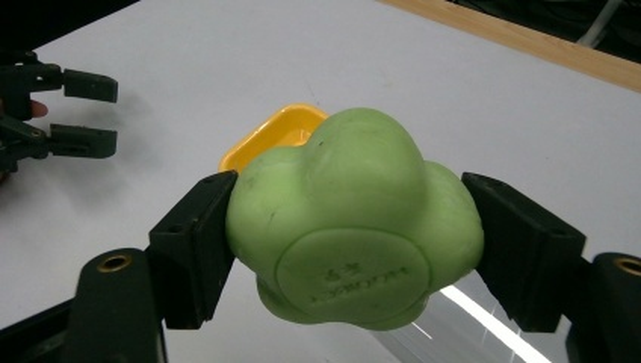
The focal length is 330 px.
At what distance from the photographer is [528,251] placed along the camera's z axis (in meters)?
0.069

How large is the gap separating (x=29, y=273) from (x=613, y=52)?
1803mm

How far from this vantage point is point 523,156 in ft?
0.851

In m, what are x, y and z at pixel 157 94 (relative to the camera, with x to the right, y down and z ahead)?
(-0.166, -0.089, 0.334)

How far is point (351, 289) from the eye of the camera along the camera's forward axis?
0.077 m

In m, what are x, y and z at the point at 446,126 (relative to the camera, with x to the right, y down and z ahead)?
(0.109, -0.047, 0.282)

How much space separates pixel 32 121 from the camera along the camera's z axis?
0.326 m

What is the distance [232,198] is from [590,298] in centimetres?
7.8

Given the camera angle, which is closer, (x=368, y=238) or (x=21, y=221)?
(x=368, y=238)

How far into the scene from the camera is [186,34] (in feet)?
1.292

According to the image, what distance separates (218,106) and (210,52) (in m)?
0.093

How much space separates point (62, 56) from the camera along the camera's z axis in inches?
15.20

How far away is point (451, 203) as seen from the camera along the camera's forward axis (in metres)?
0.075

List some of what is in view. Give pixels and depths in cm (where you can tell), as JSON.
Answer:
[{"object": "clear plastic lid", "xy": [467, 333]}, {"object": "yellow soap dish", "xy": [265, 136], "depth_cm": 25.2}, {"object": "lumpy green toy", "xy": [356, 220], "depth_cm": 6.6}]

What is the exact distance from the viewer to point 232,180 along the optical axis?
0.089 m

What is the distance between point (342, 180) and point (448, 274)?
0.034 m

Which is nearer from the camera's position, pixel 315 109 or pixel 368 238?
pixel 368 238
